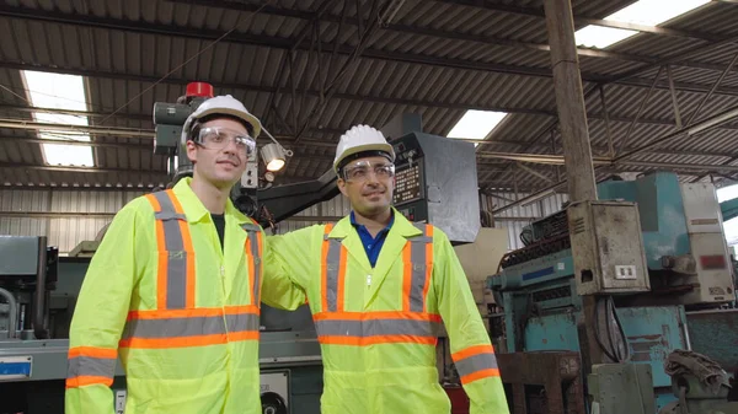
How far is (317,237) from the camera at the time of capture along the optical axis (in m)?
2.13

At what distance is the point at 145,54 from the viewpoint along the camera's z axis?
7301 millimetres

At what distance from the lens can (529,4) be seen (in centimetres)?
716

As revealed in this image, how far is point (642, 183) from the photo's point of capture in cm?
519

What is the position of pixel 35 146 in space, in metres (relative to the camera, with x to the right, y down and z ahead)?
(-5.55, -1.00, 9.48)

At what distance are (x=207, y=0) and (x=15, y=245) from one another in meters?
4.74

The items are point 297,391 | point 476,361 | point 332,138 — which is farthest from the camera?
point 332,138

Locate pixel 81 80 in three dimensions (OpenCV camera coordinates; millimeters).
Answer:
(-3822, -1686, 7586)

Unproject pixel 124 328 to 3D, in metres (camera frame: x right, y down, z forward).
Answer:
(-0.68, 0.34, 1.59)

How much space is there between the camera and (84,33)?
6785 mm

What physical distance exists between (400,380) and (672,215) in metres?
3.99

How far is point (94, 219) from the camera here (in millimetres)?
11344

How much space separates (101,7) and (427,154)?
5.16m

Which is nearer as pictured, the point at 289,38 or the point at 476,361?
the point at 476,361

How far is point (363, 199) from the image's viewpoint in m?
2.11

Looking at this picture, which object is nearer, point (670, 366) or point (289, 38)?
point (670, 366)

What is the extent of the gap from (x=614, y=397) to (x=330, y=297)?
2.72 m

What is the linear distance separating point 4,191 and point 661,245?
443 inches

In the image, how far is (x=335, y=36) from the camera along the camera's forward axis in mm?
7414

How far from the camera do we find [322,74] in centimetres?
780

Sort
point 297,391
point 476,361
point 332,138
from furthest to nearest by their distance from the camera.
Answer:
point 332,138 > point 297,391 > point 476,361

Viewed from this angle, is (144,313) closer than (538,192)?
Yes

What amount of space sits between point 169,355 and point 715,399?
3313 millimetres
